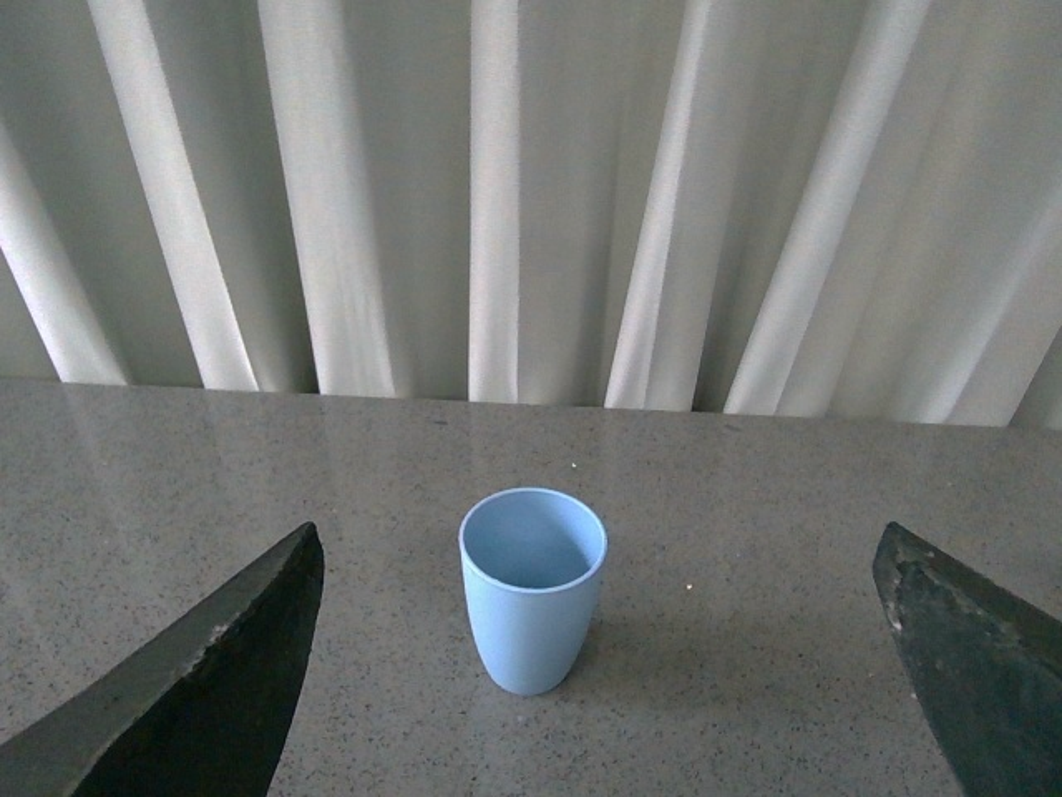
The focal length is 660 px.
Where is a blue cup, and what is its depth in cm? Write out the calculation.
Position in the image: (533, 540)
Opposite edges: (533, 488), (533, 694)
Span in the image = 694 - 488 = 206 px
Actual span ~ 11.5 cm
Depth = focal length * actual span / span in the image = 660 * 11.5 / 206 = 36.8 cm
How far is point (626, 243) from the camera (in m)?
0.577
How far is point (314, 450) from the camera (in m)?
0.579
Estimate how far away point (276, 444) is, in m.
0.585
